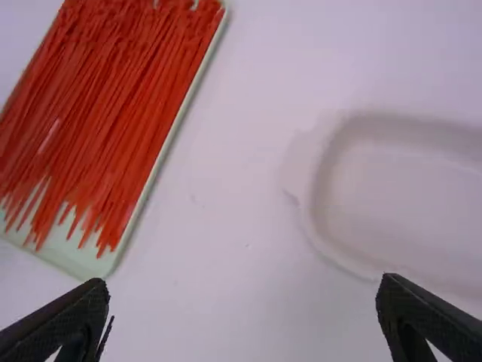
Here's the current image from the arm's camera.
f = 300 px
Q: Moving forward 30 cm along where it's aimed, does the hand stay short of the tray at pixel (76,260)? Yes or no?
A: no
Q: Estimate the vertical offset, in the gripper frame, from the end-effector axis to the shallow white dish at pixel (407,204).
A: 5.8 cm down
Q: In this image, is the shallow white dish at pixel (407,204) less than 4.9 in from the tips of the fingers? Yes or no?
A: no
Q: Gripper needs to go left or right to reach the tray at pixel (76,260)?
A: left
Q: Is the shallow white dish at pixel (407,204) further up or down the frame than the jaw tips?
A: up
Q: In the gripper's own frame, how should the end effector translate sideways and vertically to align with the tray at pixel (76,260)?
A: 18.3 cm left, then 14.3 cm down
